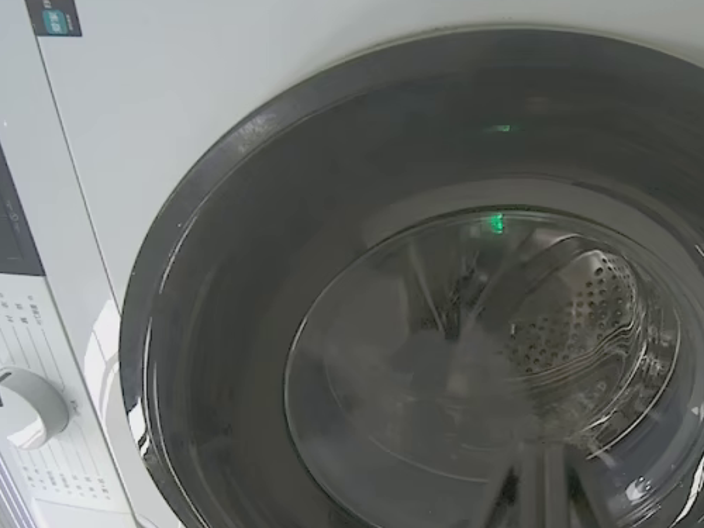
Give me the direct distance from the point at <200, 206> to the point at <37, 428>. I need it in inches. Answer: 8.7 inches
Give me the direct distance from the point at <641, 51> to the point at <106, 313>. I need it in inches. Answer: 13.3 inches
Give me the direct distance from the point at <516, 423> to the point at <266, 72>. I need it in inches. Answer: 11.4 inches
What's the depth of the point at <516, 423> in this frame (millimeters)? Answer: 492 millimeters
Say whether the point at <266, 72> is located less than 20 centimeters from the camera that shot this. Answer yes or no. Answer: no
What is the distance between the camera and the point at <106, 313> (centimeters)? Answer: 45.5 centimeters
